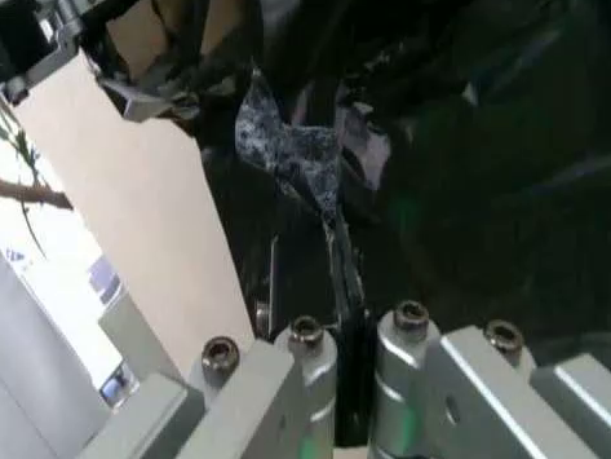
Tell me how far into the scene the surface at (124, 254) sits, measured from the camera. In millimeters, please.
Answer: Roughly 656 mm from the viewpoint.
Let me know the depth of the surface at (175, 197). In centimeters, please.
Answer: Roughly 56.7 cm.
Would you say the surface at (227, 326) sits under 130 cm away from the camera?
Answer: Yes.
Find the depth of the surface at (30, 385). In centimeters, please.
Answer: The camera is 107.5 cm from the surface at (30, 385).
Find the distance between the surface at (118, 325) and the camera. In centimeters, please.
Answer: 99.6 cm from the camera.
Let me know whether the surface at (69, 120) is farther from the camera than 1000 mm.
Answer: No.
